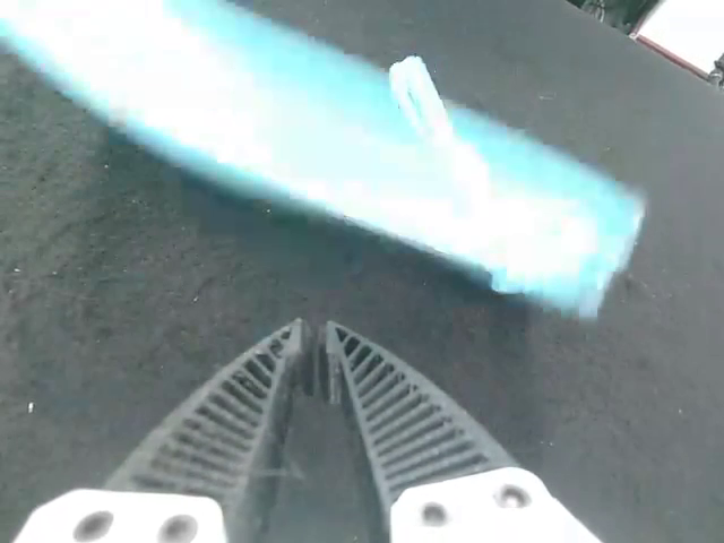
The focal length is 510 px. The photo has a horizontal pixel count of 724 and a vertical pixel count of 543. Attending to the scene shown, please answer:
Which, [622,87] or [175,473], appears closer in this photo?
[175,473]

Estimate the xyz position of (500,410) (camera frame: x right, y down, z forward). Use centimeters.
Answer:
(6.4, 6.4, 22.8)

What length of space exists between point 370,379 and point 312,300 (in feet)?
0.399

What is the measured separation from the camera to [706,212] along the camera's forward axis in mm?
299

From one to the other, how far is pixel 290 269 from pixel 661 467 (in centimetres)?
18.9

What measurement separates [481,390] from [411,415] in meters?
0.139

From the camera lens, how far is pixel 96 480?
0.187 meters

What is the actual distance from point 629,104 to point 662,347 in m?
0.161

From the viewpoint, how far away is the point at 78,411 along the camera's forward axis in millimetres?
196

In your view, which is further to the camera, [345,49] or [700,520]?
[345,49]

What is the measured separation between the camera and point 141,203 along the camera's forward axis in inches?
9.34

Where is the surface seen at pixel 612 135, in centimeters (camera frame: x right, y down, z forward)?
(15.5, -7.9, 31.2)

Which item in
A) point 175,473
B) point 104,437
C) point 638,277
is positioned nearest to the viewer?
point 175,473

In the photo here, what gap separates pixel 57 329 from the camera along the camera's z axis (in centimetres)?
20.7

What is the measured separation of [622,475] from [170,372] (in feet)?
0.651

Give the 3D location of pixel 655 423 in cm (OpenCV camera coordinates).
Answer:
(13.8, 7.3, 23.8)

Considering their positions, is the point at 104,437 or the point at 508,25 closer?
the point at 104,437

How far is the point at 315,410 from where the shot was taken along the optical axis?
211 mm

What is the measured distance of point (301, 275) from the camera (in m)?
0.236

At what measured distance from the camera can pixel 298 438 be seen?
20.6cm

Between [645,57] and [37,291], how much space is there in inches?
15.23

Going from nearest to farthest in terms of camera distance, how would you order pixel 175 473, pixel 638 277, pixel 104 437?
1. pixel 175 473
2. pixel 104 437
3. pixel 638 277

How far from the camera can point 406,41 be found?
314 millimetres
